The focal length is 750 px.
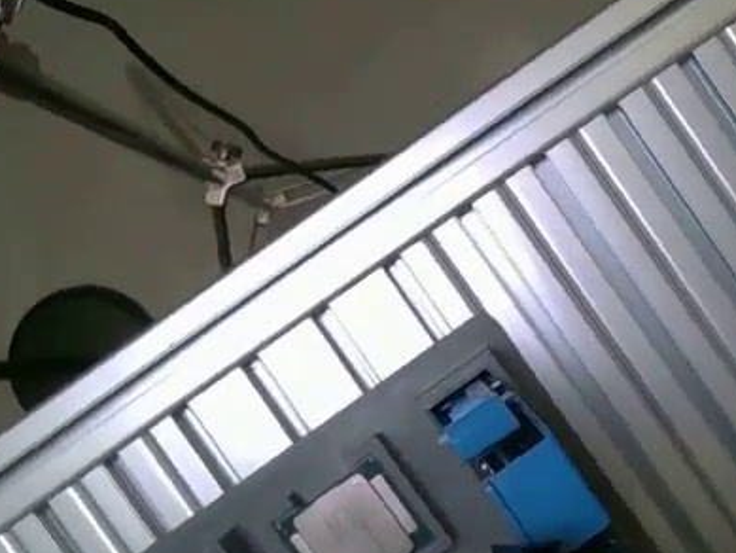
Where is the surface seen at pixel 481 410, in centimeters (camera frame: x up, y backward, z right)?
(-3.3, -18.1, 2.8)

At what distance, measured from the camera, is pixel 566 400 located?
1.060ft

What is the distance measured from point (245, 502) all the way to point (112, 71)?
41.31 inches

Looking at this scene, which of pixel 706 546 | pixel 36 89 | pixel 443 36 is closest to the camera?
pixel 706 546

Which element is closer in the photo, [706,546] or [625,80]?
[706,546]

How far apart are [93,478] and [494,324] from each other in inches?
7.67

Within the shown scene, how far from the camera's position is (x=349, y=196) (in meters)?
0.346

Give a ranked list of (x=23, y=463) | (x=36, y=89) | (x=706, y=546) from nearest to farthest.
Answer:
(x=706, y=546) < (x=23, y=463) < (x=36, y=89)

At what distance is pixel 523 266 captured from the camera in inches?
13.11

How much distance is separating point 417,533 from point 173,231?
3.093ft

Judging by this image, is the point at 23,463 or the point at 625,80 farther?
the point at 23,463

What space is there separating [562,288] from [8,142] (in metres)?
1.124

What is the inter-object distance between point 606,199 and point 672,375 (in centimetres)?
8.4

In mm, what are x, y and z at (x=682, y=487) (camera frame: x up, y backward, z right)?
(-94, -314, 140)

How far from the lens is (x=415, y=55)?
1158 millimetres

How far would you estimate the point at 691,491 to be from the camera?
1.027 ft

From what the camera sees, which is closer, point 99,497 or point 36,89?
point 99,497

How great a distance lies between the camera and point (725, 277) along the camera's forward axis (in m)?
0.323

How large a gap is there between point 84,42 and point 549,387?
1131mm

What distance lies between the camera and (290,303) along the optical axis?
1.131 ft

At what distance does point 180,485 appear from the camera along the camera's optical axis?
344 mm

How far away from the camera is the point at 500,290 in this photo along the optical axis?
33.3 cm

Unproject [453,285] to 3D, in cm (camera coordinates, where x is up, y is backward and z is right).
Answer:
(-0.4, -33.6, 3.9)
